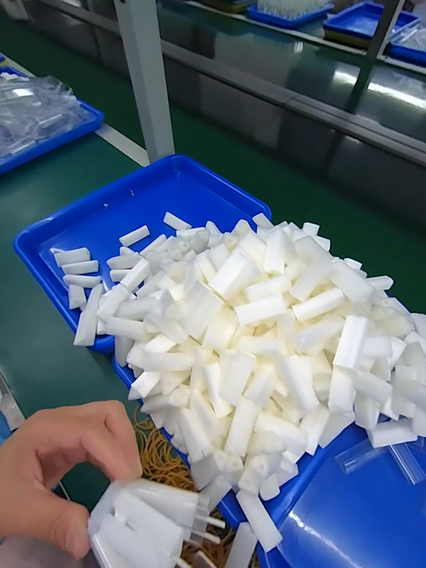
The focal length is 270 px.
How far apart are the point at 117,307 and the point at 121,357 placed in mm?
63

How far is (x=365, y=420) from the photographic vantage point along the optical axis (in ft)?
0.83

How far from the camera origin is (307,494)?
0.27 meters

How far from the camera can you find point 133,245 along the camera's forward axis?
1.395 feet

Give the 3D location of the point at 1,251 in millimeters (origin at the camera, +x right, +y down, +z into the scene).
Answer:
(-529, -80, 672)

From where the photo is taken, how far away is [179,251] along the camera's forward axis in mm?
373

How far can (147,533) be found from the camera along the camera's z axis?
14.9 centimetres

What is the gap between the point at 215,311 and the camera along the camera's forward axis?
26.3 centimetres

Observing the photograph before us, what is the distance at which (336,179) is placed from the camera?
1.30m

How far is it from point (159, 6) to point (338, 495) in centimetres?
188.8

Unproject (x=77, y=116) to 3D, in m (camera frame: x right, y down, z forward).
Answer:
(-0.325, -0.403, 0.646)

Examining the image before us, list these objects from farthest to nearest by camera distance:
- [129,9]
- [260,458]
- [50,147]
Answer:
[50,147] → [129,9] → [260,458]

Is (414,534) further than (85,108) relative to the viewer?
No

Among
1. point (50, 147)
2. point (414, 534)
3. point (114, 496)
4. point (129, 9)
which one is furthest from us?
point (50, 147)

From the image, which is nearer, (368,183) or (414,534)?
(414,534)

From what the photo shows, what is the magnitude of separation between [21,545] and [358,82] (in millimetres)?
1461

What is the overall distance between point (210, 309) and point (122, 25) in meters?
0.44

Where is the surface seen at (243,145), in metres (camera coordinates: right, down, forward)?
(0.134, -0.604, 1.170)

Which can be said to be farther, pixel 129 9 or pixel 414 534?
pixel 129 9

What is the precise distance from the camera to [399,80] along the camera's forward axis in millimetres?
995

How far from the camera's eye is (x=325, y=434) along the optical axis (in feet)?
0.87

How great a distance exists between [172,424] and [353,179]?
1381mm

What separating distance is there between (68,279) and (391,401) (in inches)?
16.31
